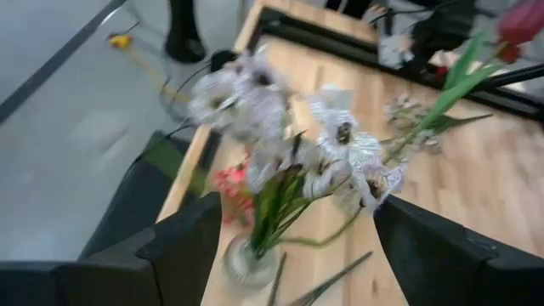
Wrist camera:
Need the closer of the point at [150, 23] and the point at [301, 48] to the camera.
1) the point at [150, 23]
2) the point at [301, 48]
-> 2
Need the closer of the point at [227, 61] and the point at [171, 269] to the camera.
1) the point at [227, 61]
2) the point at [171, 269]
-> 2
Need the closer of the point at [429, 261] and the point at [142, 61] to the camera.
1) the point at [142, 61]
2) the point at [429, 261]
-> 2
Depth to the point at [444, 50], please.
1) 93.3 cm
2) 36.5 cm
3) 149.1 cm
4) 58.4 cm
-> 4
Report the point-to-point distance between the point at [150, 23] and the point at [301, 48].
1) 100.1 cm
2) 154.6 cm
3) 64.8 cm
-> 2
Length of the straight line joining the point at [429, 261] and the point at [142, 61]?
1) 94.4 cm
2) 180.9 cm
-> 2
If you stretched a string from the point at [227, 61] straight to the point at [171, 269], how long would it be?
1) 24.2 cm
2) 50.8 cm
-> 2
